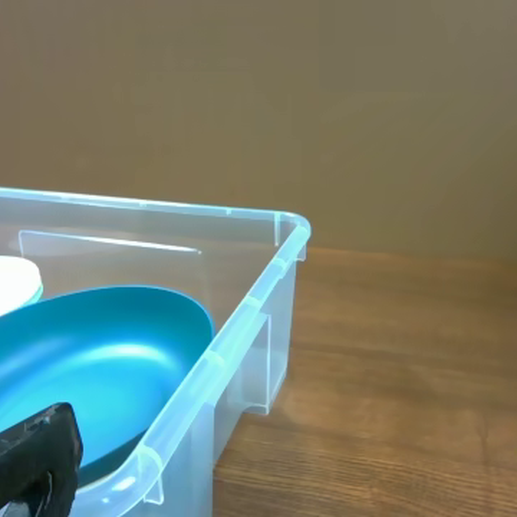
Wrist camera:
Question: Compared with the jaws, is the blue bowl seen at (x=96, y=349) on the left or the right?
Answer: left

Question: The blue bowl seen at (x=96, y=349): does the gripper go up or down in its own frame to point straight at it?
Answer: down

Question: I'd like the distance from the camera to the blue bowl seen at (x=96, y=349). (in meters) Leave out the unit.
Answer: 0.375

